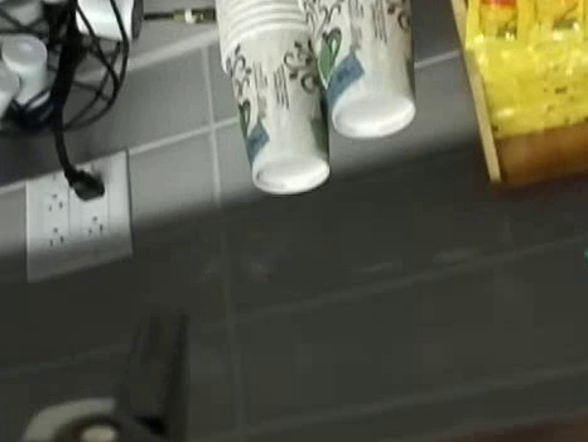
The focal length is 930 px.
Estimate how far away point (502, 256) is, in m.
0.767
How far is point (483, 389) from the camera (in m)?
0.740
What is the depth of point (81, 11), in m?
0.697
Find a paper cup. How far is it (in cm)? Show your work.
Pixel: (270, 71)
Edge pixels: (262, 33), (298, 192)
Span in the image = √((298 − 262)² + (192 − 33)²) = 163 px
Physical span ≈ 12.5 cm
Depth = focal length × physical span ÷ span in the image = 930 × 12.5 ÷ 163 = 71.3 cm
